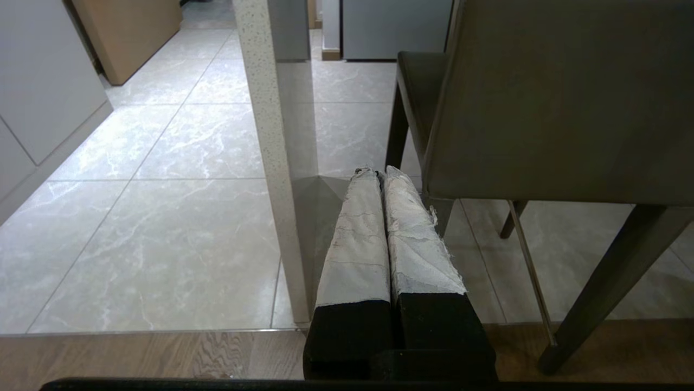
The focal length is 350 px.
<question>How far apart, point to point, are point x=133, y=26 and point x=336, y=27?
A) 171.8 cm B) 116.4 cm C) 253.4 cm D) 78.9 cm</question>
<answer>B)</answer>
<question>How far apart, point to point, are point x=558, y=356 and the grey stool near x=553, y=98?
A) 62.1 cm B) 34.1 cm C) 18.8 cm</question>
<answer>A)</answer>
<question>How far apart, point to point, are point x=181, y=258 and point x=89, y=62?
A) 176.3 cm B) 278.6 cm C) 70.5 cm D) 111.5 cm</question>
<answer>D)</answer>
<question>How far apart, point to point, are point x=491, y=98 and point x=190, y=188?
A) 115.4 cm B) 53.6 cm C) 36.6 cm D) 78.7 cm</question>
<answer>A)</answer>
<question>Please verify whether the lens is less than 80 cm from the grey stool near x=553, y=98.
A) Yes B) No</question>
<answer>A)</answer>
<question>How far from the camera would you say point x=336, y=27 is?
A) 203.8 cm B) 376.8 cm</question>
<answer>A)</answer>
